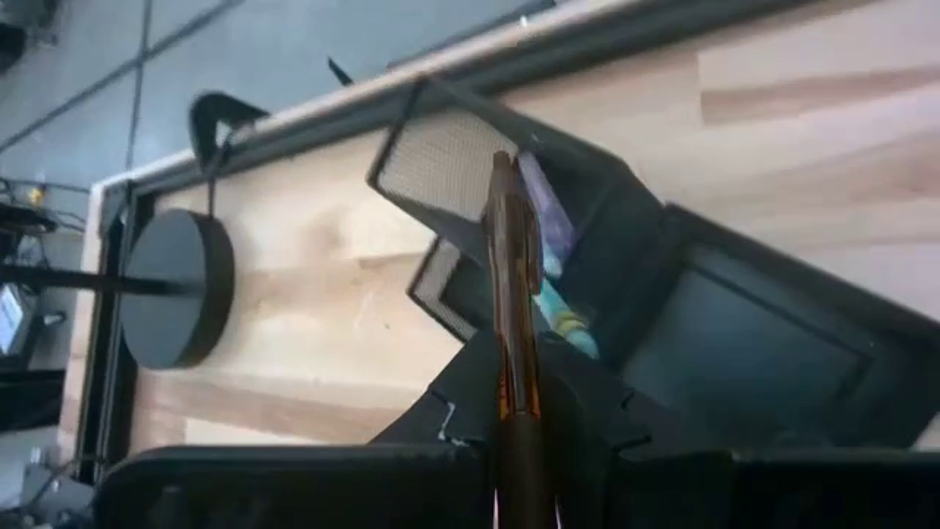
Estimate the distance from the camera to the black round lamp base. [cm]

42.0 centimeters.

